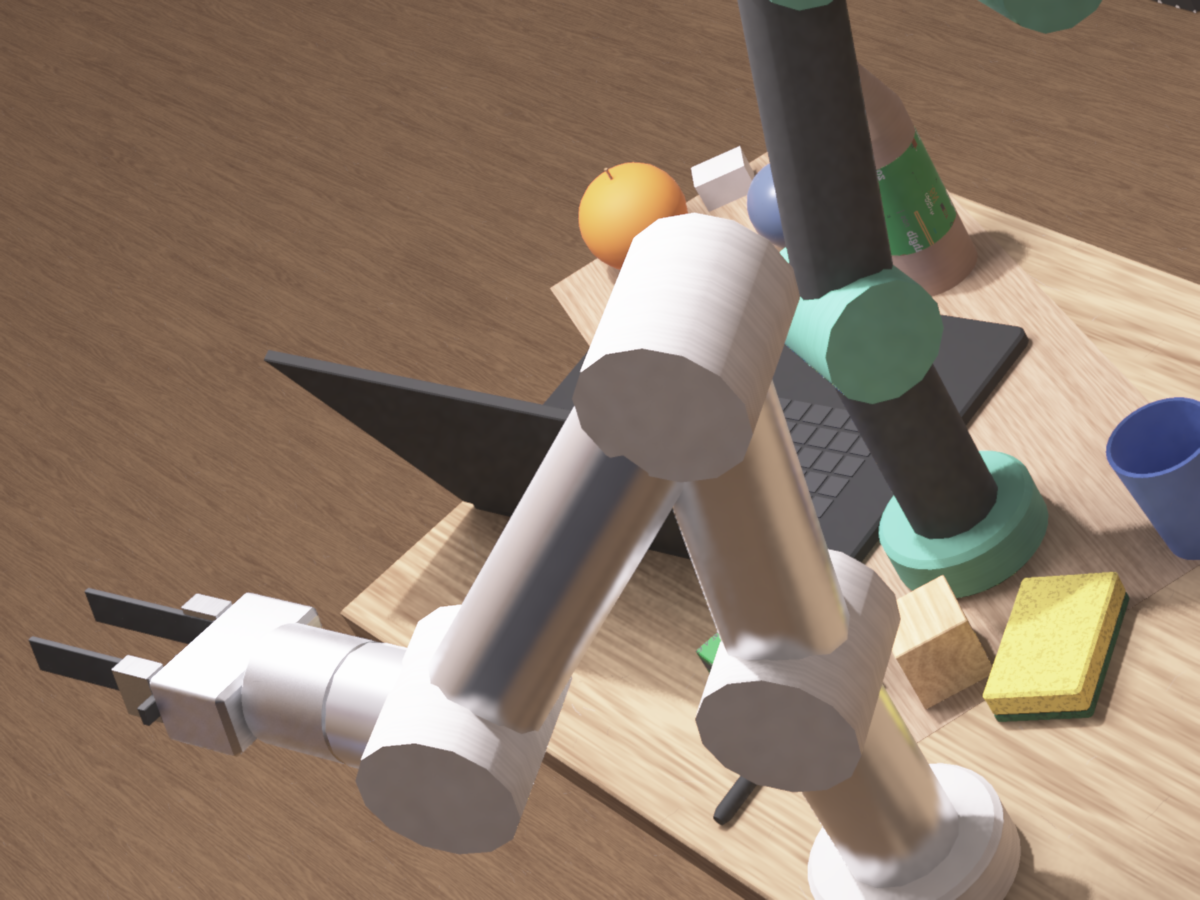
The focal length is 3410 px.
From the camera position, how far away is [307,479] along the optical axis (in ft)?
13.59

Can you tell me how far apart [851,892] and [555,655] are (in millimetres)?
271

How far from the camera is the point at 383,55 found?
4.84 meters

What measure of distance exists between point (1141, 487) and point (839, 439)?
1.011 ft

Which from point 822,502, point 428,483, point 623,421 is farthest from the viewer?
point 428,483

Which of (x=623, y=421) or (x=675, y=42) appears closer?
(x=623, y=421)

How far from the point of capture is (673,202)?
8.252 ft

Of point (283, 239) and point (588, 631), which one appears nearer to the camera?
point (588, 631)

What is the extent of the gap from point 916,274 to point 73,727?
188.1cm

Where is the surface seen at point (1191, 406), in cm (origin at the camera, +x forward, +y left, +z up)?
(203.8, -35.3, 2.6)

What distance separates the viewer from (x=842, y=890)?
76.33 inches

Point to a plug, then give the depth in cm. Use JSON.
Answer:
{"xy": [733, 800], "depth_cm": 207.2}

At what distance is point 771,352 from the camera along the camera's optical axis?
1.69m

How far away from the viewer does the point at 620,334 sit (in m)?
1.66

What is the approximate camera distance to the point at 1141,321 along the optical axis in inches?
88.47

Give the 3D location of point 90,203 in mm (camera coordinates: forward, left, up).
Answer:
(4912, 733, 355)

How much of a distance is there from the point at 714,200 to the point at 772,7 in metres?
0.66

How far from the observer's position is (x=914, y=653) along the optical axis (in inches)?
80.40
